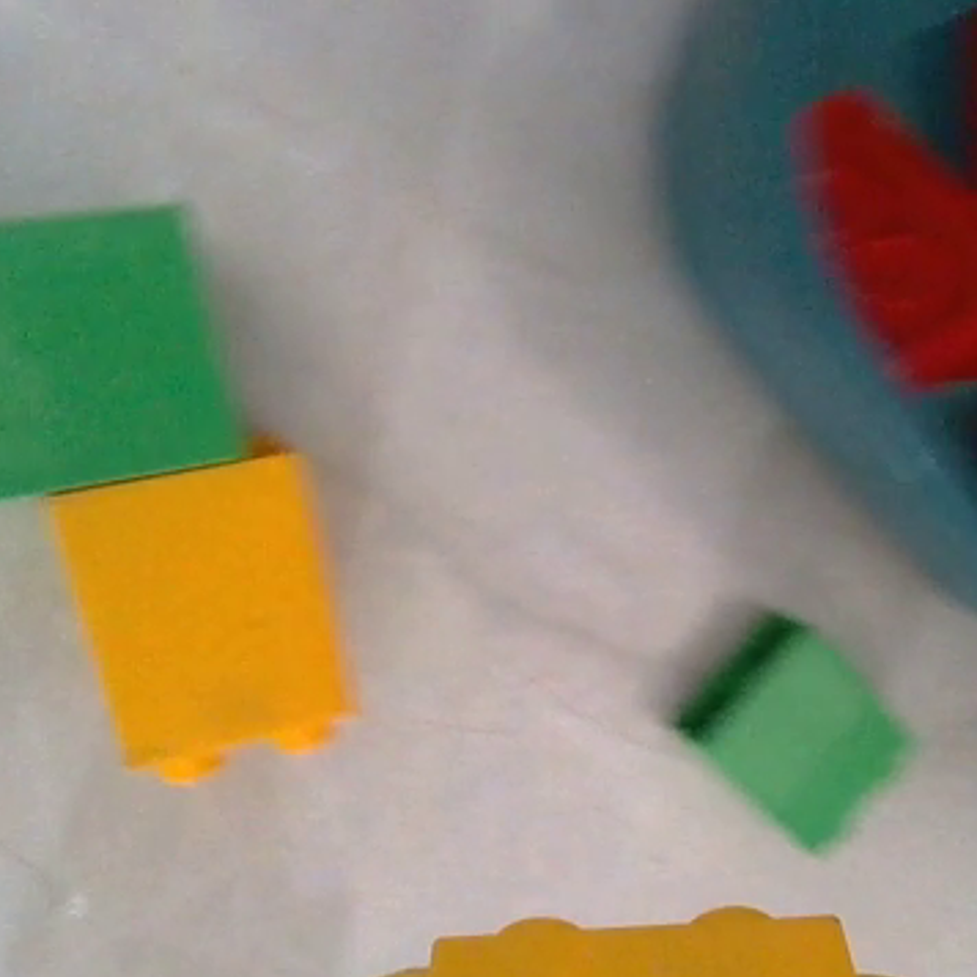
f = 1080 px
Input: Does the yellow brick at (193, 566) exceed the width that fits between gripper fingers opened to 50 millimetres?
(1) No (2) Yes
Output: 1
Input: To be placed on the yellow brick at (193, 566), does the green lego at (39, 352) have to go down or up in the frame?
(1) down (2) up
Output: 1
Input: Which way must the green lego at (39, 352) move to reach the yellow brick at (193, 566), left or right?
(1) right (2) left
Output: 1
